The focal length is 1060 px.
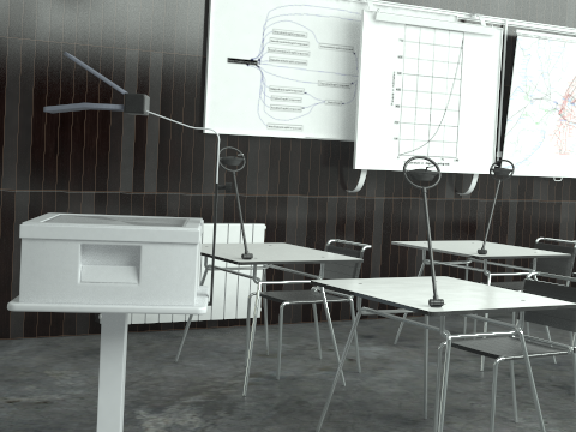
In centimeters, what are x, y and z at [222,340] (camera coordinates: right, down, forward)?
(-39, 76, 666)

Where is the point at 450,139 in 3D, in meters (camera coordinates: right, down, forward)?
(1.16, -0.55, 7.53)

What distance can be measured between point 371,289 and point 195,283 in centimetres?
95

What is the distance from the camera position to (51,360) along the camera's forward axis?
5.92 meters

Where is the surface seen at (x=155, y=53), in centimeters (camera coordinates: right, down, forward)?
(-81, -101, 674)

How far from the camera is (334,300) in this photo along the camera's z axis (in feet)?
18.6

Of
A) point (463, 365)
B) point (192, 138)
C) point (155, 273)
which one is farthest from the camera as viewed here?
point (192, 138)

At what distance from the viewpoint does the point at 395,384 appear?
552 centimetres

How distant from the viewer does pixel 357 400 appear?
5.16 m

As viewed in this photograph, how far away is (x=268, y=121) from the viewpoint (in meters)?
7.08

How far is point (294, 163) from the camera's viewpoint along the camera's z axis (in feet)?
23.7

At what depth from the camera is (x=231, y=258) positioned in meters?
5.24

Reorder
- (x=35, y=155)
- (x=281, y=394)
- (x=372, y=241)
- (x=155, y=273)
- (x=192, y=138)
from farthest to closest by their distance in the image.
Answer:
(x=372, y=241)
(x=192, y=138)
(x=35, y=155)
(x=281, y=394)
(x=155, y=273)

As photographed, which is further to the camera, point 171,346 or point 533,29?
point 533,29

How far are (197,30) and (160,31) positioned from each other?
0.25 m

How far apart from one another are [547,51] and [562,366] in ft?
9.43

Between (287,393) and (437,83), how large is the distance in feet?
9.86

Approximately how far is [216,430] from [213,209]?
2602 mm

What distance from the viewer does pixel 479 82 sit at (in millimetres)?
7611

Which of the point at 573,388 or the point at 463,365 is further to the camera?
the point at 463,365

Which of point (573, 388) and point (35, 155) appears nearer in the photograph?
point (573, 388)

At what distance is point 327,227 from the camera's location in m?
7.39

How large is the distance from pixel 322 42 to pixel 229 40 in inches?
26.6
